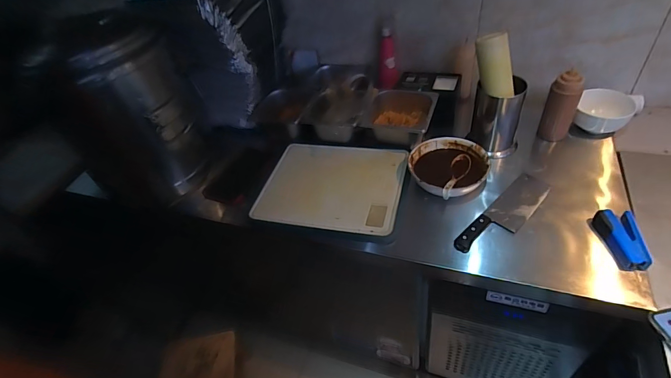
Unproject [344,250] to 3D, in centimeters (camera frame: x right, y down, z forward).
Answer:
(3.6, 24.9, 147.3)

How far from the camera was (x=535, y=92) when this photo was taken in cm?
104.4

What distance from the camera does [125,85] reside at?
83.4cm

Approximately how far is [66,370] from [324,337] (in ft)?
3.233

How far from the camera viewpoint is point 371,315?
1.370m

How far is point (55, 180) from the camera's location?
1.146 metres

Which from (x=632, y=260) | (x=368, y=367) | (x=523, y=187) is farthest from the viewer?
(x=368, y=367)

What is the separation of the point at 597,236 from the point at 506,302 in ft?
0.695

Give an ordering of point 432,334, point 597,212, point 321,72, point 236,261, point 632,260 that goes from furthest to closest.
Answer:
point 236,261, point 321,72, point 432,334, point 597,212, point 632,260

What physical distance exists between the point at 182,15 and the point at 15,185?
27.21 inches

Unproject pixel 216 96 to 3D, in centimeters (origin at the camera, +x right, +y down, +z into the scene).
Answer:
(-34.6, -26.8, 104.9)

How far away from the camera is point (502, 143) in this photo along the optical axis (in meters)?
0.905

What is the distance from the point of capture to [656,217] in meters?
0.735

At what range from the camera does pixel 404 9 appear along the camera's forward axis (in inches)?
40.11

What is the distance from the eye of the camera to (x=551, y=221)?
2.420 feet

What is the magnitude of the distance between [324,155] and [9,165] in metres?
0.899

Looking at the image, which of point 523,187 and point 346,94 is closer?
point 523,187

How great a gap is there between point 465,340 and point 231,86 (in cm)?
94.9

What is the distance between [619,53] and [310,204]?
2.866 ft

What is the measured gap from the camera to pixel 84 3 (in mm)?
1168

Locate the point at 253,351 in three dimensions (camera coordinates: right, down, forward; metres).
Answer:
(-0.322, 0.639, 1.421)

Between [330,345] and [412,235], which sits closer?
[412,235]

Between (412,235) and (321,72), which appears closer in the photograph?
(412,235)
